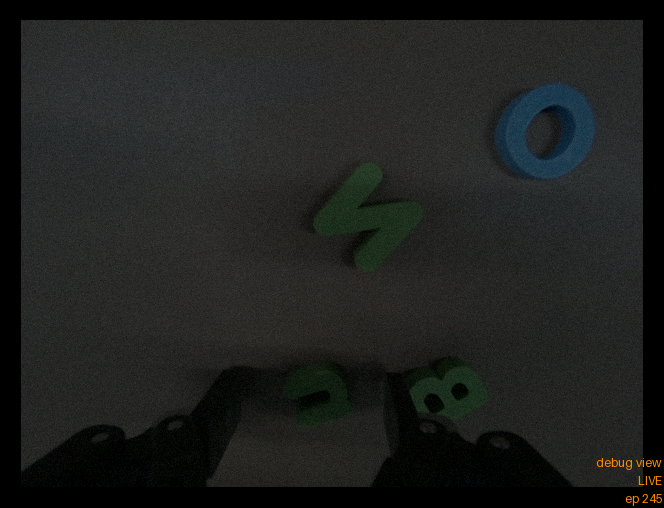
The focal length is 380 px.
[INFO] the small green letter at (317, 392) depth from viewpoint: 15.8cm
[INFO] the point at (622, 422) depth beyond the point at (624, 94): 3.1cm
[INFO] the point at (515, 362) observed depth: 16.1cm
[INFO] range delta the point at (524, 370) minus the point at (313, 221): 2.7cm
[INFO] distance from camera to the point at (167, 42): 12.6cm
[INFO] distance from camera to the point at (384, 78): 13.3cm
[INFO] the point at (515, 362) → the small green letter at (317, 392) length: 8.5cm
